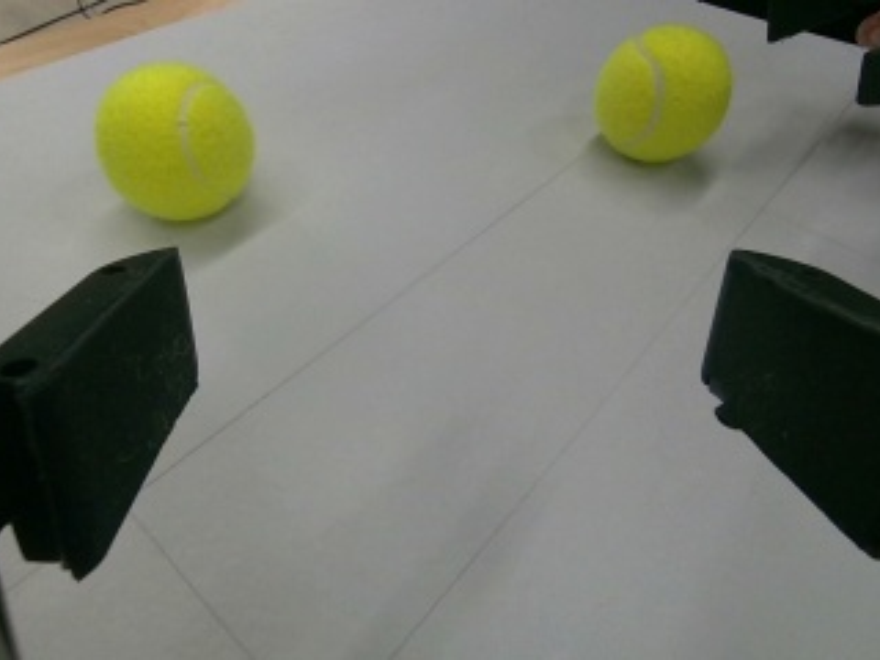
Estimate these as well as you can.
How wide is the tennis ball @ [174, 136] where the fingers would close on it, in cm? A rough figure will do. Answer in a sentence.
I'd put it at 6 cm.
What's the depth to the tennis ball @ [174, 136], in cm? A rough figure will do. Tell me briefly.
Around 24 cm.
